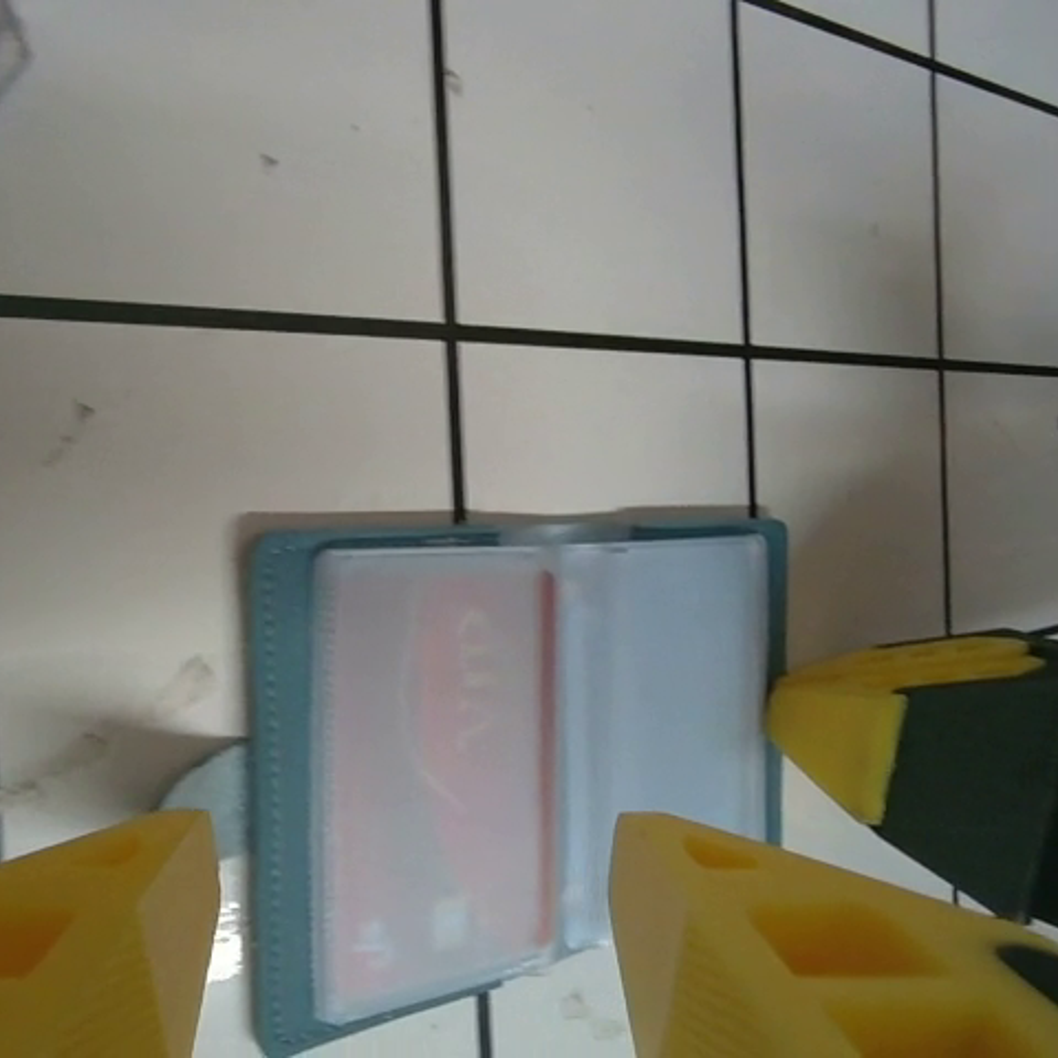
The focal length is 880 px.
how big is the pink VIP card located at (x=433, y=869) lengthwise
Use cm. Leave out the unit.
9.5

